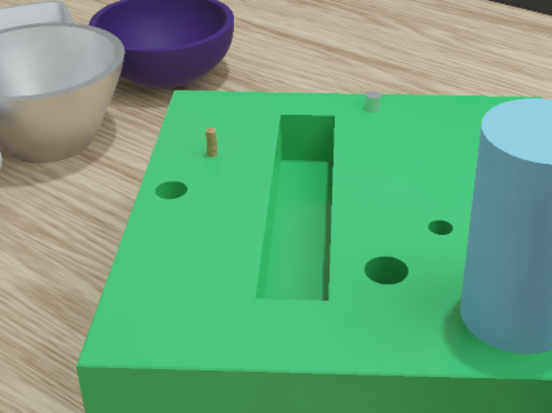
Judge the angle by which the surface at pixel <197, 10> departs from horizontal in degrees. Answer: 80
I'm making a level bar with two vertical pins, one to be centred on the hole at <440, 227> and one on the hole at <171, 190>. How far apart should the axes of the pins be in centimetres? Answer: 9.7
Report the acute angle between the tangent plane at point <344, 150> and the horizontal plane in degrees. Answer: 0
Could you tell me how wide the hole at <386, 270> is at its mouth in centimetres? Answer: 1.4
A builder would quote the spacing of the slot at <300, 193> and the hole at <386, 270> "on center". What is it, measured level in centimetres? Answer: 5.1
